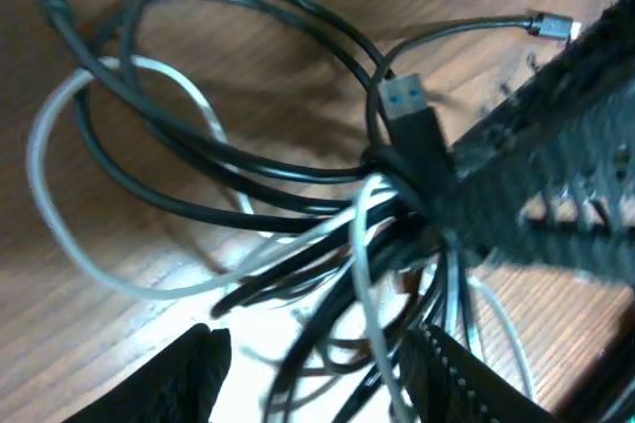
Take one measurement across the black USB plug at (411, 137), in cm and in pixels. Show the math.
Actual span ≈ 1.4 cm
Endpoints: (393, 144), (439, 127)
Apparent span = √((439 - 393)² + (144 - 127)²) = 49 px
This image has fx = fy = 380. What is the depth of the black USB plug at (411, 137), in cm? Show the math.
Distance = focal length · actual span / apparent span = 380 · 1.4 / 49 = 10.9 cm
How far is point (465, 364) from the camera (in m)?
0.072
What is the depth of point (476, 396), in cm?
6.4
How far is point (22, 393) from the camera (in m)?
0.145
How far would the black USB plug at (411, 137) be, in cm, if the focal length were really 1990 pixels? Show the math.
Distance = focal length · actual span / apparent span = 1990 · 1.4 / 49 = 56.9 cm
